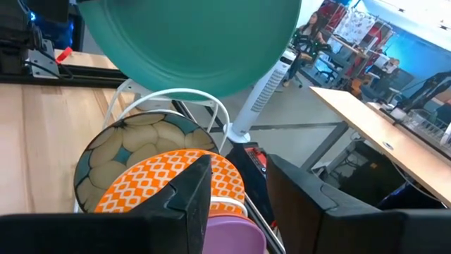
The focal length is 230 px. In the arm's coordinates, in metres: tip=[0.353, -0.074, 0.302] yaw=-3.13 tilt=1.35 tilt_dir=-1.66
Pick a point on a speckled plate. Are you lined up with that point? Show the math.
Speckled plate: pixel (149, 134)
Where the gripper would land if lowered vertically: below the image
Error right in the image ~ -0.059 m
Error up in the image ~ 0.171 m
Image right, in the arm's axes = (cos(yaw), sin(yaw)) = (cos(-3.13), sin(-3.13)) = (-1.000, -0.012)
Image up, in the arm's axes = (-sin(yaw), cos(yaw)) = (0.012, -1.000)
Move = error right * image right + error up * image up = -0.059 * (-1.000, -0.012) + 0.171 * (0.012, -1.000) = (0.061, -0.170) m
Target = tip + move = (0.353, -0.074) + (0.061, -0.170) = (0.414, -0.244) m
Length of the move = sqrt(0.061**2 + (-0.170)**2) = 0.181 m
Lined up (within 0.02 m)? 0.181 >= 0.02, so no
